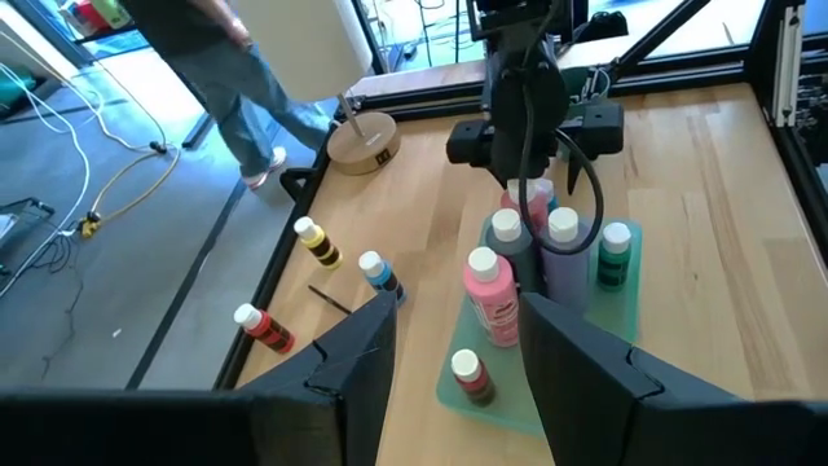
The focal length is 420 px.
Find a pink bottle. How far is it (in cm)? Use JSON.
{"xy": [487, 272], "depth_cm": 39.4}
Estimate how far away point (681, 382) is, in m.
0.061
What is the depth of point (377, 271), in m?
0.524
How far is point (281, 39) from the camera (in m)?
0.574
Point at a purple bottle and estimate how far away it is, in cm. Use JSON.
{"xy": [564, 267], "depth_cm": 41.8}
